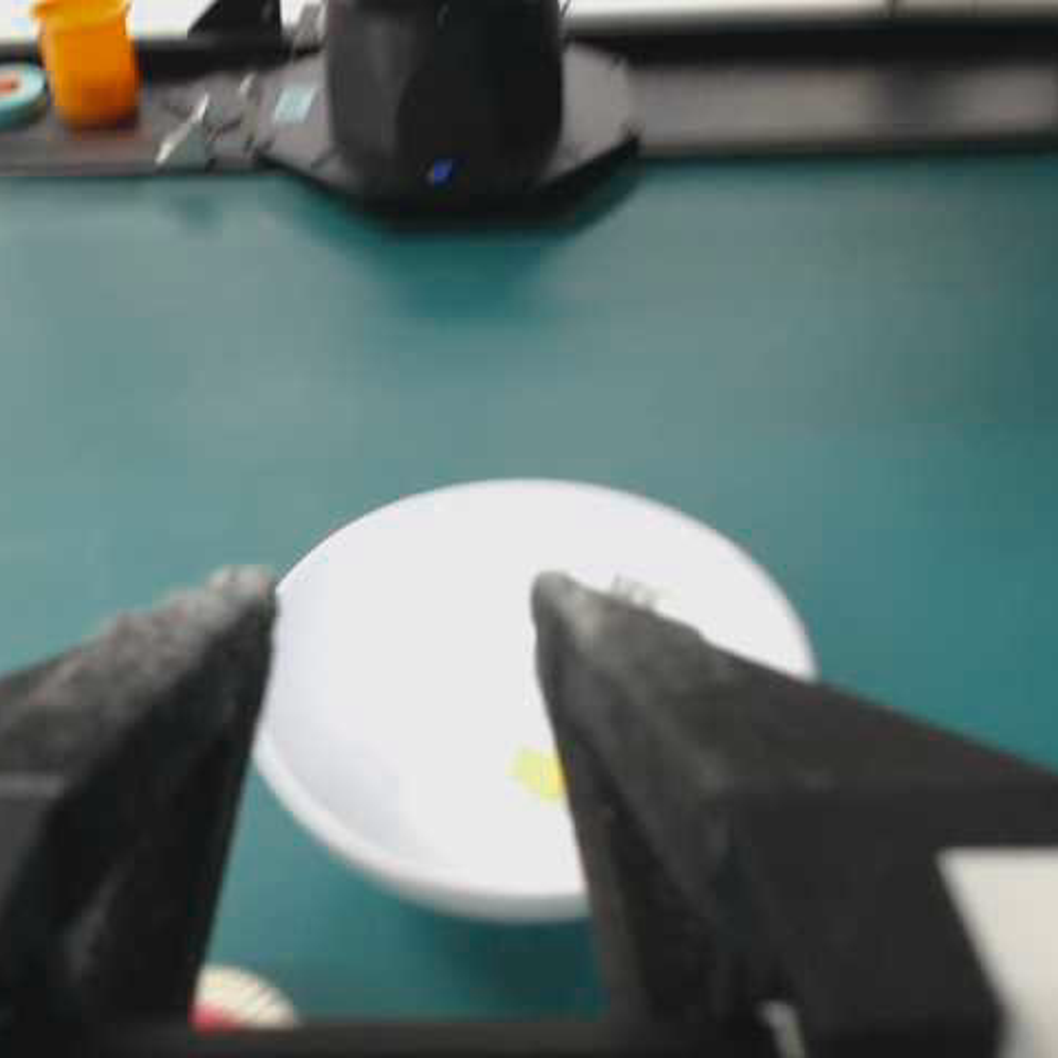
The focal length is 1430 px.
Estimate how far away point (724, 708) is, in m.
0.10
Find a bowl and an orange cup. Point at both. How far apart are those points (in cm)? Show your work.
Bowl: at (457, 662), depth: about 44.1 cm
Orange cup: at (87, 58), depth: about 78.6 cm
Gap across the image: about 36.2 cm
Depth gap = 78.6 - 44.1 = 34.5 cm
Straight-line distance = sqrt(gap across the image^2 + depth gap^2) = sqrt(36.2^2 + 34.5^2) = 50.0 cm
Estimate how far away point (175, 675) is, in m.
0.12
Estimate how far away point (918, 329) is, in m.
0.61
